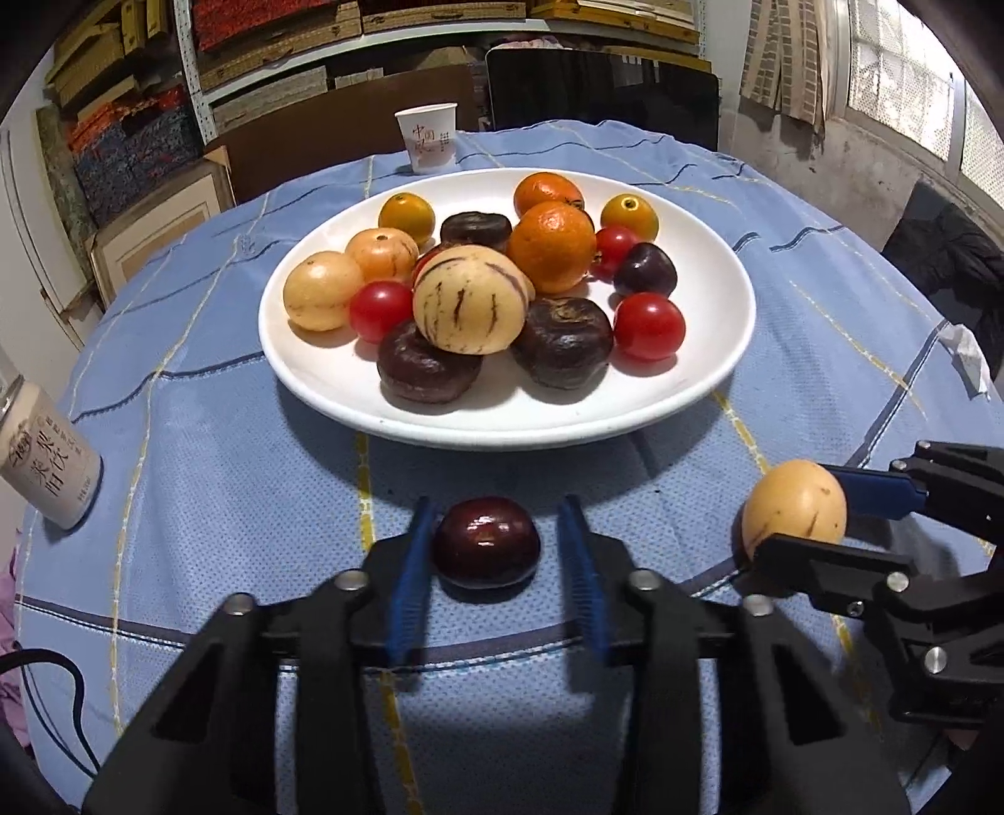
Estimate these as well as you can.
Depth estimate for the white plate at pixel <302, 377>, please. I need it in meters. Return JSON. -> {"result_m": 0.129}
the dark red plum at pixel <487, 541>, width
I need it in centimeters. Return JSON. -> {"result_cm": 3.1}
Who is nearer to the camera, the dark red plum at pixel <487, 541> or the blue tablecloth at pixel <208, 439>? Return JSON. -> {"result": "dark red plum"}
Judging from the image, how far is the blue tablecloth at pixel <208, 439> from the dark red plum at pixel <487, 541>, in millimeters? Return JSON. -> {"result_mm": 154}
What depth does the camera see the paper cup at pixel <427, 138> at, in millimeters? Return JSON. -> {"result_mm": 349}
